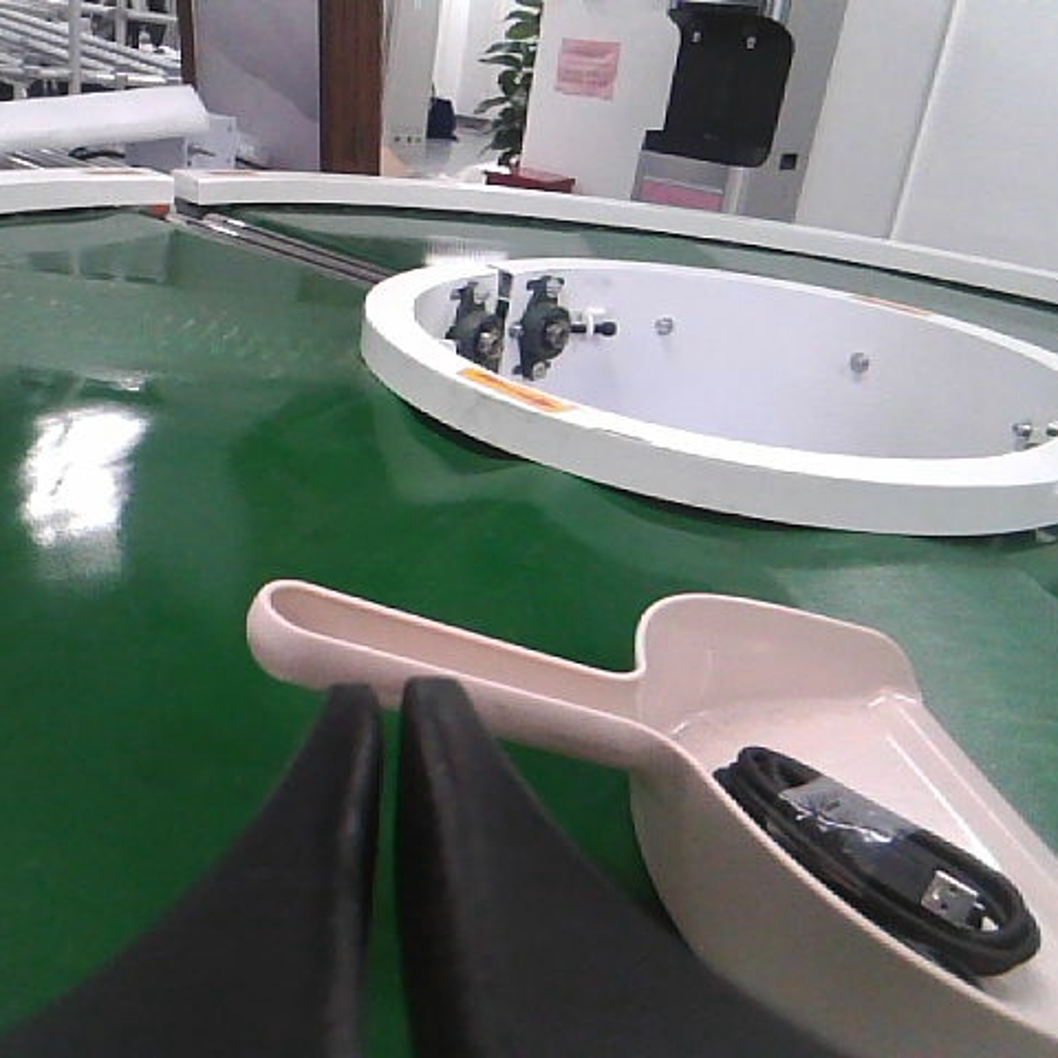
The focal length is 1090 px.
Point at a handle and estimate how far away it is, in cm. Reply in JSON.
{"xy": [316, 638], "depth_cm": 28.0}
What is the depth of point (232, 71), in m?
2.103
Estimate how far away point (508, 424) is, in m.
0.667
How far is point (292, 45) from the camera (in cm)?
195.5
